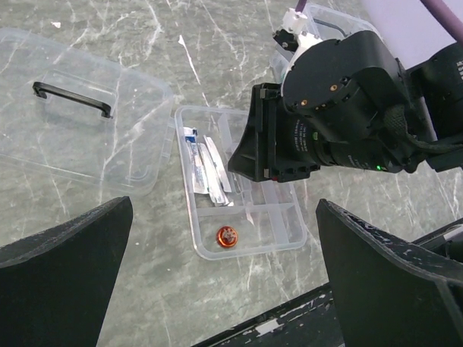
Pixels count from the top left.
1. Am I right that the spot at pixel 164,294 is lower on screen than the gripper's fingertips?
yes
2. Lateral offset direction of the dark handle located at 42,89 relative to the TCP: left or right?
left
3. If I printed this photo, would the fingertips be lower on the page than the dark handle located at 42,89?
yes
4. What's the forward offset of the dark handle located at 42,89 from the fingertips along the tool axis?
193 mm
